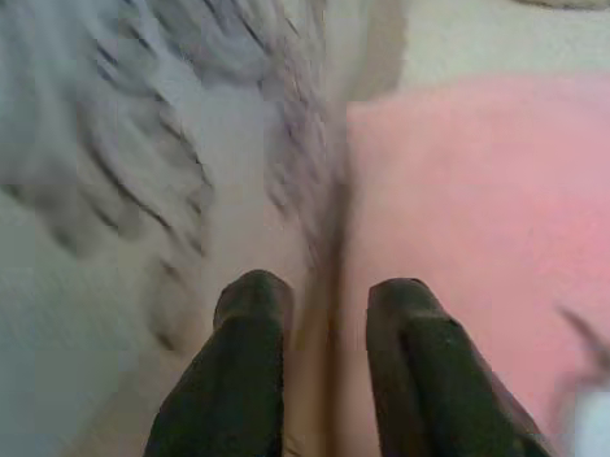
Compute the depth of pixel (248, 61) in camera coordinates. Give it in cm. Return JSON.
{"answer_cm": 16.4}
Compute the depth of pixel (431, 390) in camera coordinates. Give it in cm. Return JSON.
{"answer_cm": 6.7}
Compute the depth of pixel (219, 255) in camera coordinates. Give it in cm. Return JSON.
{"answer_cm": 13.6}
Compute the depth of pixel (187, 255) in camera coordinates. Give it in cm. Return JSON.
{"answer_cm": 12.1}
Compute the depth of pixel (104, 234) in camera coordinates. Give it in cm. Return JSON.
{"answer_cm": 9.6}
Compute the depth of pixel (605, 371) in camera coordinates. Give it in cm. Return JSON.
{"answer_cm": 13.2}
How far away does pixel (375, 344) sit from the point where this was shot, in cm? Return JSON.
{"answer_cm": 8.9}
